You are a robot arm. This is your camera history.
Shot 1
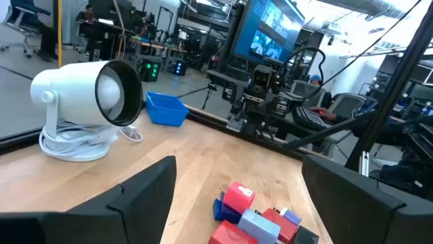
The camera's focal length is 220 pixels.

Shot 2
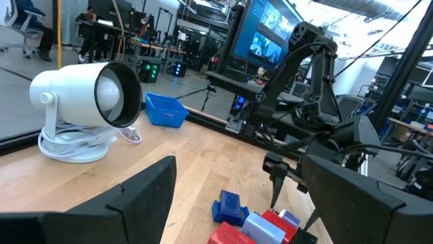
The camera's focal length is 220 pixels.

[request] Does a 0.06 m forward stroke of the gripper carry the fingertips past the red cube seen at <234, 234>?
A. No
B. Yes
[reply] A
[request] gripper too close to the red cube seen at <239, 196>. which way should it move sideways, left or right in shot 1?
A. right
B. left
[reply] B
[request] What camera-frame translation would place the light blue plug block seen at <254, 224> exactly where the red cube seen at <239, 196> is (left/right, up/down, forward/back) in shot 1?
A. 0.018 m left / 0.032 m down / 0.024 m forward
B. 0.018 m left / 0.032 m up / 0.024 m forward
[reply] B
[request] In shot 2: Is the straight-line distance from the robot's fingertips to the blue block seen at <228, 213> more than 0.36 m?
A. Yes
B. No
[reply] B
